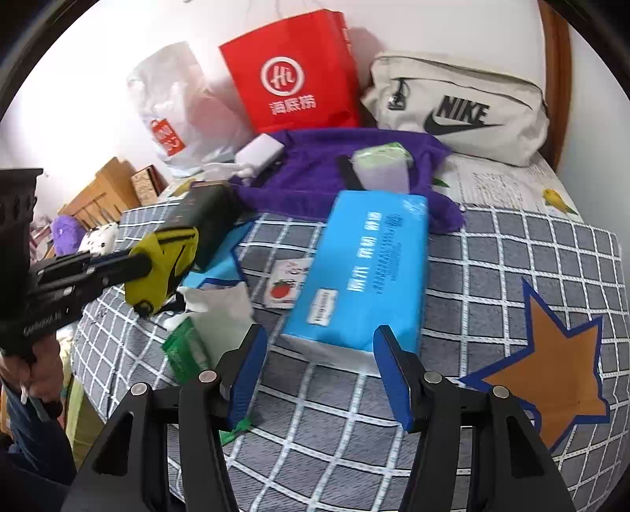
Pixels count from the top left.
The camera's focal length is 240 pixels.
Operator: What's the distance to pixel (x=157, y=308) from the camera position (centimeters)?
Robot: 15.8
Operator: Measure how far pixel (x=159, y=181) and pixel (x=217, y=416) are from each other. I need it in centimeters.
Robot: 101.4
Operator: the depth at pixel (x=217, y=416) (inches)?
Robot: 2.4
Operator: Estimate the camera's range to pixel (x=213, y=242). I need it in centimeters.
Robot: 30.2
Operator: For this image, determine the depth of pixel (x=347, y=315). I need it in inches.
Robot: 6.0
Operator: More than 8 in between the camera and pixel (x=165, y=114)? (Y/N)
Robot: Y
